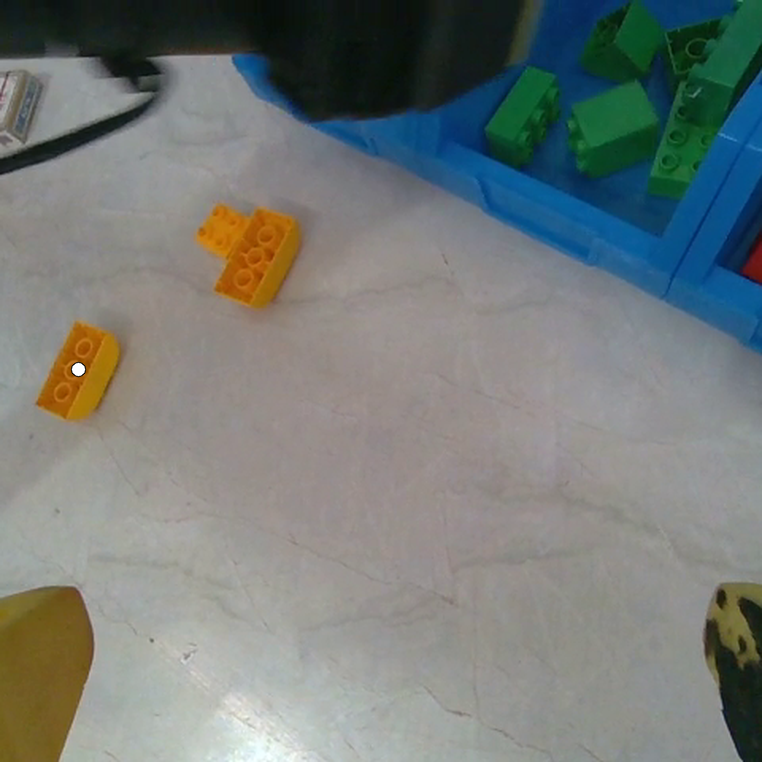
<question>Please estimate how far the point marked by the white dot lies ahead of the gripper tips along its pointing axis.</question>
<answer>31.4 centimeters</answer>
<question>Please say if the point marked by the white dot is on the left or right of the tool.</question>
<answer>left</answer>
